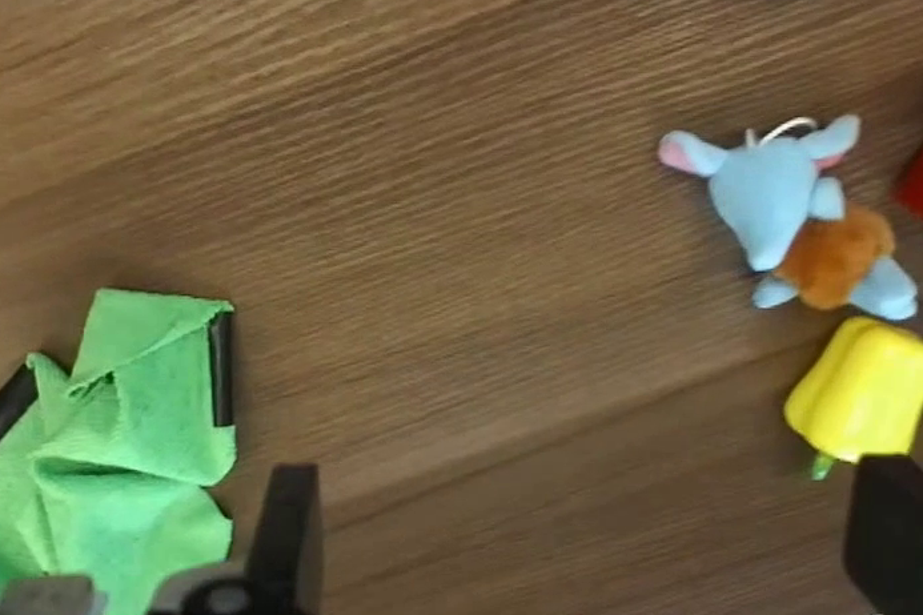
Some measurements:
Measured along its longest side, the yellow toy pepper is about 7.5 cm.
